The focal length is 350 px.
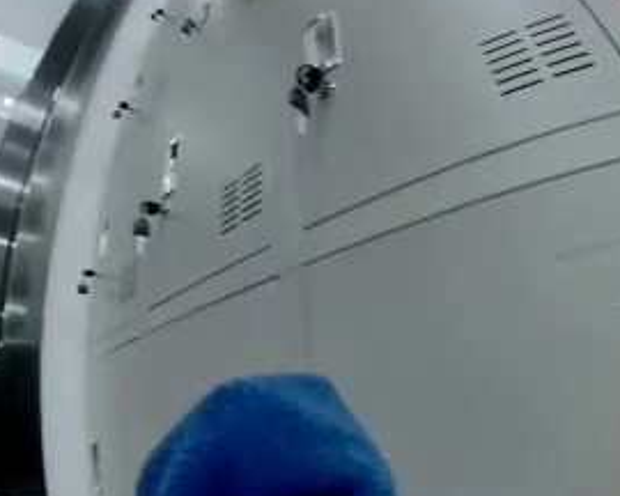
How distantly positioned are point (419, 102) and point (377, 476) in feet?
0.872

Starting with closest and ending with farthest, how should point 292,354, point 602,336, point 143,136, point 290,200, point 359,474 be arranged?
1. point 359,474
2. point 602,336
3. point 292,354
4. point 290,200
5. point 143,136

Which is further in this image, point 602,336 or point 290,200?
point 290,200

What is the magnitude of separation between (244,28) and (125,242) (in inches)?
16.29

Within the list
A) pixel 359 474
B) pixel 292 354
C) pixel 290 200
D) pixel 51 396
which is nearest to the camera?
pixel 359 474

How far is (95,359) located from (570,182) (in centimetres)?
75.2

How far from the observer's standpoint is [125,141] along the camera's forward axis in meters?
0.839

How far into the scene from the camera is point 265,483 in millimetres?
81

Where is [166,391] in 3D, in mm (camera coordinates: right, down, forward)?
(-179, 165, 385)

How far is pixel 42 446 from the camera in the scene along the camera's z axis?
1.718 ft

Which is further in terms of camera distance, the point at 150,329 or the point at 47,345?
the point at 47,345

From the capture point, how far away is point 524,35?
0.224m

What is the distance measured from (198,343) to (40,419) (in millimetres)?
499

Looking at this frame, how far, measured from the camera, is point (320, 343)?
0.252m

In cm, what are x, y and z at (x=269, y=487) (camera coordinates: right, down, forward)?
(-1.3, 6.4, 8.0)

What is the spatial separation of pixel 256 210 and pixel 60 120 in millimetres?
840

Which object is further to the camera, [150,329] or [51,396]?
[51,396]

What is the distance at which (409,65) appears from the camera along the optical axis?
287 mm

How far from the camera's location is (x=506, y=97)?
0.217m

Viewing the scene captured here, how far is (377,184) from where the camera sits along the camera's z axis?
265 millimetres

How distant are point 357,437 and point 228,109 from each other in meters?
0.479

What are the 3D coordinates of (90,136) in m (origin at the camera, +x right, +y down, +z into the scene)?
(-0.585, -0.318, 0.889)

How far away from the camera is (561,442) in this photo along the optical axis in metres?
0.129
